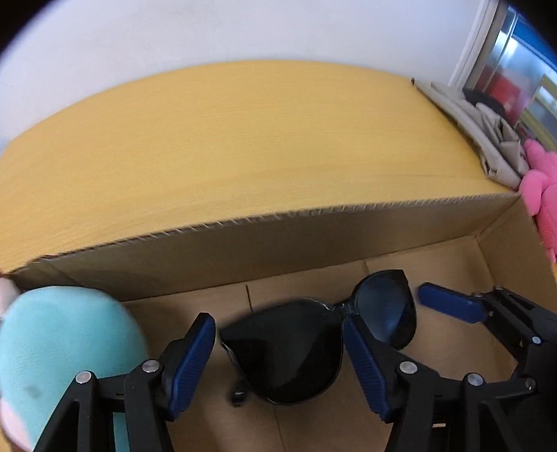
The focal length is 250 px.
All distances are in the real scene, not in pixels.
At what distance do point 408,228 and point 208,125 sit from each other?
270 mm

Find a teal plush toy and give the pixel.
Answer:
(65, 335)

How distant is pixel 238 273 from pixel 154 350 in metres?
0.087

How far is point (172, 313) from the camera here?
0.162 m

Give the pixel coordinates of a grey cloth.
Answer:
(489,136)

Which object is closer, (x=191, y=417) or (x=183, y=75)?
(x=191, y=417)

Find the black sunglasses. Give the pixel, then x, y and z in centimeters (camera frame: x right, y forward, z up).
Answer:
[309, 343], at (1.6, 11.2, -5.8)

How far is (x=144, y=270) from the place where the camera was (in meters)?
0.131

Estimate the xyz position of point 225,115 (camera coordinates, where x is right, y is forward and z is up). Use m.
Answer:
(-0.073, 0.316, 0.156)

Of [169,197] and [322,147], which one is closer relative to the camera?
[169,197]

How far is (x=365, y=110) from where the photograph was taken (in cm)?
36.3

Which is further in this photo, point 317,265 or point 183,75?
point 183,75

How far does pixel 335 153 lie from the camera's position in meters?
0.285

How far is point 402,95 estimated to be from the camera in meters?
0.443

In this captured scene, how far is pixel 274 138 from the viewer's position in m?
0.292

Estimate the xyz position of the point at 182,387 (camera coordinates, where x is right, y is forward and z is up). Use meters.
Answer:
(-0.033, 0.065, -0.053)

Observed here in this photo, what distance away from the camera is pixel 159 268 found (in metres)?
0.133

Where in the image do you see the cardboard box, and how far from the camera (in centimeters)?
(316, 251), 16.3 centimeters

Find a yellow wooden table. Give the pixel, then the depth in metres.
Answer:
(237, 143), 0.282 metres

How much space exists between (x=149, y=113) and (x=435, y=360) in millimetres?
475

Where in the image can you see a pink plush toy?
(552, 187)

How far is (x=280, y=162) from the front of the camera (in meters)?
0.266

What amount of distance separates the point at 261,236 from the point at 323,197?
3.8cm
